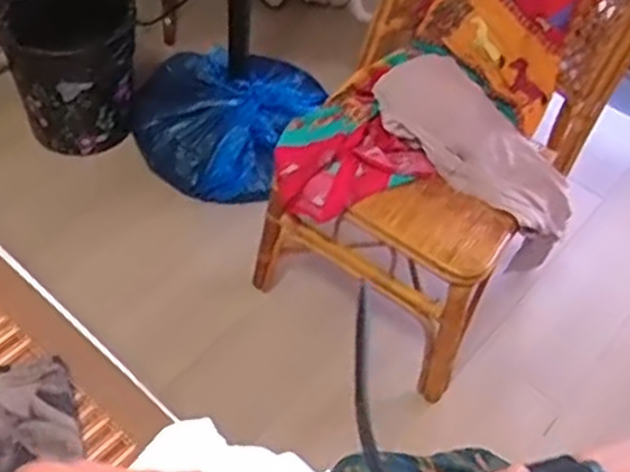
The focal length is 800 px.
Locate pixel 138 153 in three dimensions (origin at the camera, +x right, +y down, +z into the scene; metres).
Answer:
(-0.341, -0.160, 1.550)

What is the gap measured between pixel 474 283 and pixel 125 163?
729 millimetres

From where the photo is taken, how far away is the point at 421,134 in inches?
43.36

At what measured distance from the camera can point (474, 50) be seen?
1212mm

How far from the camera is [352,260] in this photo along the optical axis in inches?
46.16

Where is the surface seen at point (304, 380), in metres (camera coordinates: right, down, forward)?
(-0.020, 0.266, 1.484)

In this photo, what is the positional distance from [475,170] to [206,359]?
673 mm

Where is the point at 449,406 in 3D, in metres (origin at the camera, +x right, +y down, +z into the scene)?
(0.224, 0.285, 1.348)

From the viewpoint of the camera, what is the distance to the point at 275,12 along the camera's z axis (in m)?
1.893

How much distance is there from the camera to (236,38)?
147.7cm

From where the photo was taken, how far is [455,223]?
3.521 feet

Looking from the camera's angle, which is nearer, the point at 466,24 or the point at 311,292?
the point at 466,24

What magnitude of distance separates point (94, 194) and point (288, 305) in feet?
1.377

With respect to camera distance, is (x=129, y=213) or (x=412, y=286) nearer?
(x=412, y=286)

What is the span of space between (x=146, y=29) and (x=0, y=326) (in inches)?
43.85

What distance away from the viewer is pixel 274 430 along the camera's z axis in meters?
1.534

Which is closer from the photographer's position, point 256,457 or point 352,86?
point 256,457

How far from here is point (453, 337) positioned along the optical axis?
3.741ft

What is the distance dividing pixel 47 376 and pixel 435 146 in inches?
25.26

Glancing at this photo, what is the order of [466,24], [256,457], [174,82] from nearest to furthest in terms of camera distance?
[256,457]
[466,24]
[174,82]

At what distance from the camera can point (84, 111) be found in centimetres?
142.8

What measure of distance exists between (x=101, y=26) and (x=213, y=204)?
0.366 m

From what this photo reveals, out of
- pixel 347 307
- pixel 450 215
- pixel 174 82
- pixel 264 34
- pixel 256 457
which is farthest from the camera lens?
pixel 264 34
